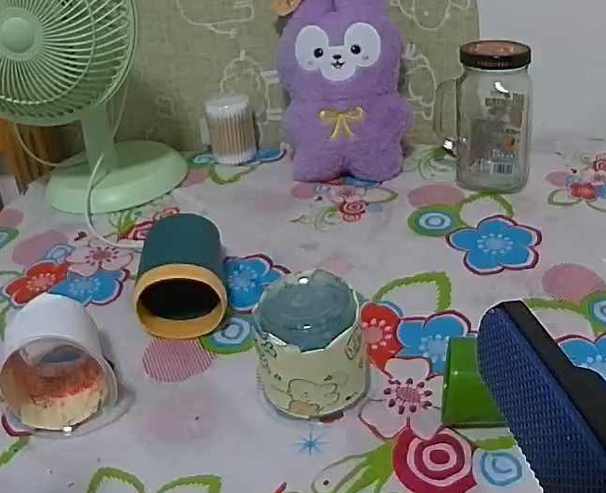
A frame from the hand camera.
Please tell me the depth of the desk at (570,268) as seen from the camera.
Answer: Approx. 17.4 inches.
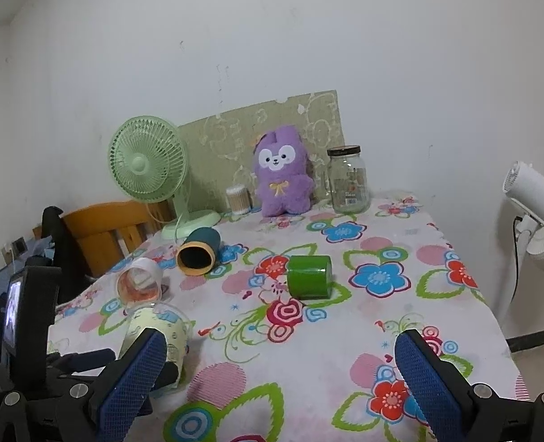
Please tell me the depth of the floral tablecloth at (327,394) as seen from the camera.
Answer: Approx. 7.5 inches.
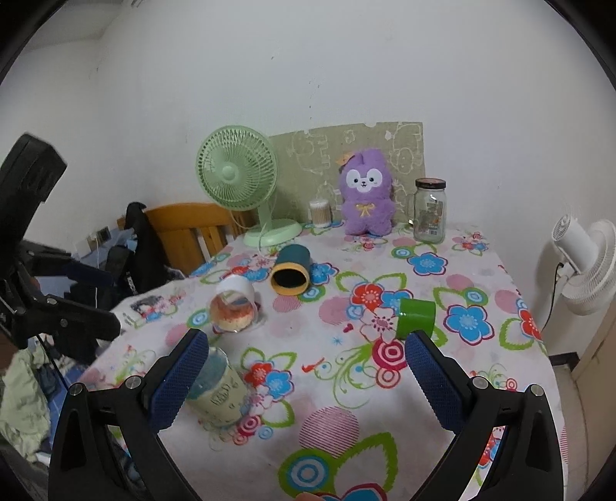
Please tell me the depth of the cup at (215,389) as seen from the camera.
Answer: Approx. 7.2 inches.
